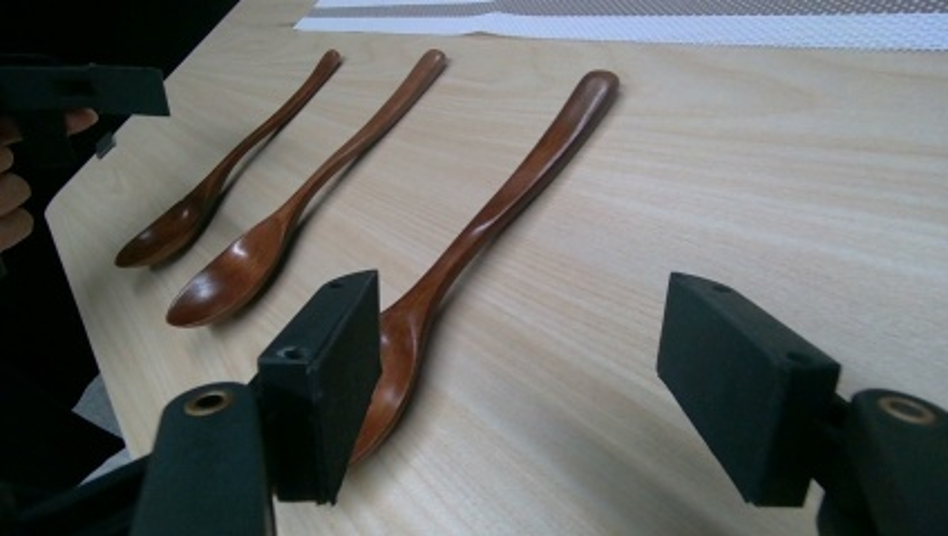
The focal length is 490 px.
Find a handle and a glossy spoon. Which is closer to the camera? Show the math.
Handle: at (573, 123), depth ≈ 17.6 cm
Glossy spoon: at (229, 282), depth ≈ 21.9 cm
Compare the depths: 17.6 < 21.9
Answer: handle
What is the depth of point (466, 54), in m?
0.249
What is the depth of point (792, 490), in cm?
6.7
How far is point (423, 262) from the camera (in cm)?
18.6
